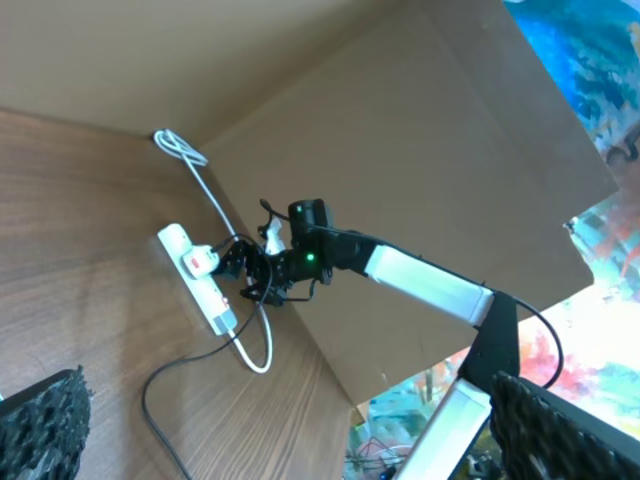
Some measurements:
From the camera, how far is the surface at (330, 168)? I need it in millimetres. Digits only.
1054

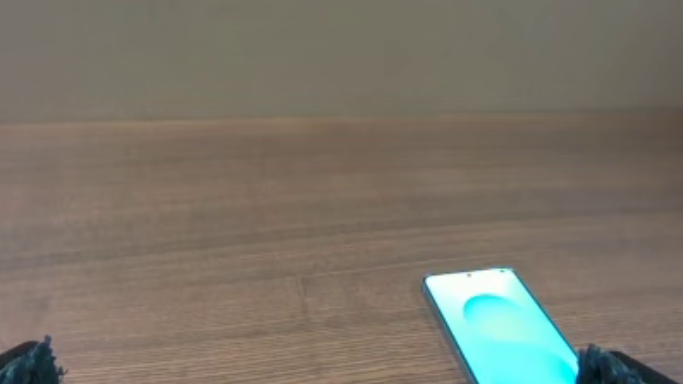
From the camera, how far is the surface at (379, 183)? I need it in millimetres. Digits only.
511

